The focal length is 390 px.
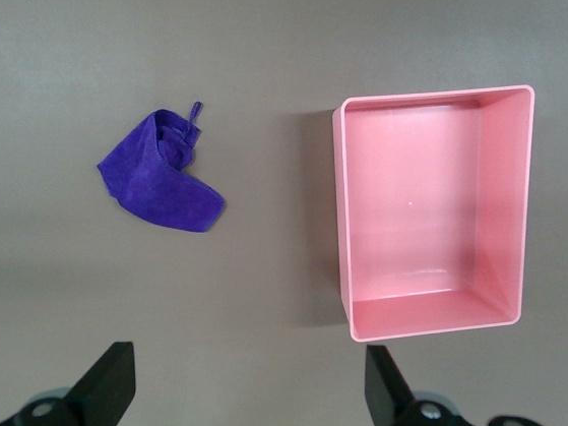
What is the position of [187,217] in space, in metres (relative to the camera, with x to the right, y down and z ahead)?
(-0.140, 0.006, 0.569)

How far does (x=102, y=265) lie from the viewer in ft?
1.919

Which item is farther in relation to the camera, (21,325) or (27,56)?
(21,325)

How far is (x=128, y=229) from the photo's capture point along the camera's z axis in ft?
1.892

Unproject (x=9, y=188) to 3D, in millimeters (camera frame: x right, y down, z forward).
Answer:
(-390, -35, 549)

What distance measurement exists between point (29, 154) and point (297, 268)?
1.370 ft

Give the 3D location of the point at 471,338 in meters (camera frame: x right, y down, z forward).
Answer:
(0.314, 0.209, 0.659)

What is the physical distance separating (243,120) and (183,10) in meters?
0.163

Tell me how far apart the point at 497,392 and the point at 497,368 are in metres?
0.049

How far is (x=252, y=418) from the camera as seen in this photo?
2.170ft

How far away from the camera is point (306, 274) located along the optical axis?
611mm

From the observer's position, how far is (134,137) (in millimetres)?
529

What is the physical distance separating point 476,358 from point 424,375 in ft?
0.305

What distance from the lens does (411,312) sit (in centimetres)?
58.4

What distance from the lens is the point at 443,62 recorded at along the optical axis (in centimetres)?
55.8

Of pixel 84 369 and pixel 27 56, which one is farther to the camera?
pixel 84 369

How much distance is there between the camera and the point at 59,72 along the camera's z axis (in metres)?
0.522

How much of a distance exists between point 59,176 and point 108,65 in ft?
0.560

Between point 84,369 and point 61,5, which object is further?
point 84,369

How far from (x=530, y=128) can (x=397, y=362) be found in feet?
1.346

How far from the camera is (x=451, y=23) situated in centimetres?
54.7
